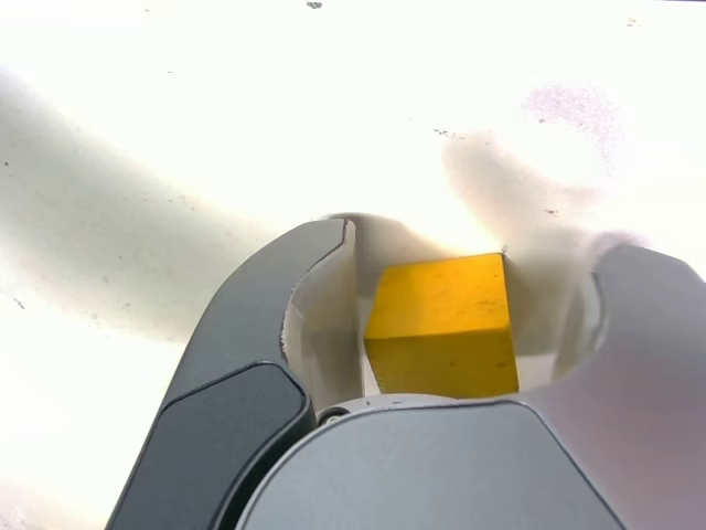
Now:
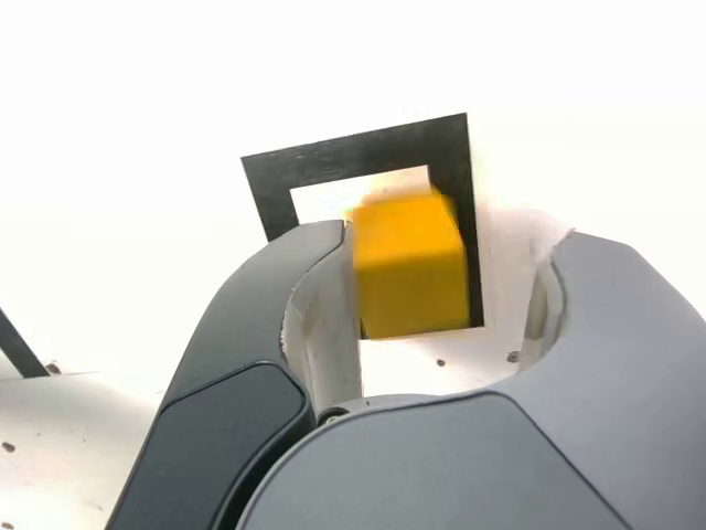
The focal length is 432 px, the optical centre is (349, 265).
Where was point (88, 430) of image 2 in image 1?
[25, 140]
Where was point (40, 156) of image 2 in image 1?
out of view
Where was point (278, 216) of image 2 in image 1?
out of view
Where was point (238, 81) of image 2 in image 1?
out of view
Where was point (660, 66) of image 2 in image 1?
out of view
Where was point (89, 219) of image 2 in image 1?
out of view
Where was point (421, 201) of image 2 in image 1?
moved
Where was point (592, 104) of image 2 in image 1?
out of view
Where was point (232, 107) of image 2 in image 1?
out of view
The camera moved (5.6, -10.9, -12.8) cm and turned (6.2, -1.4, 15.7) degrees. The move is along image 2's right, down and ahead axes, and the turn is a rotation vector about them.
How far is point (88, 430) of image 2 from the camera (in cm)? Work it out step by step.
In image 1: (25, 140)
Lens distortion: small
With the camera's turn undone = (25, 140) rotated by (-6.2, 1.4, -15.7) degrees = (31, 278)
Parallax in y = 278 − 430 = -152 px
Pixels from centre = 278 − 265 = 13 px
Depth = (focal length × move down − pixels from centre × move ahead) / parallax = (432 × (-10.9) − 13 × (-12.8)) / (-152) = (-4708.8 − (-166.4)) / (-152) = -4542.4 / (-152) = 29.9 cm
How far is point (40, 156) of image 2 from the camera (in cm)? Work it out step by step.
In image 1: out of view, so can't triangulate
Depth ≈ 19.8 cm
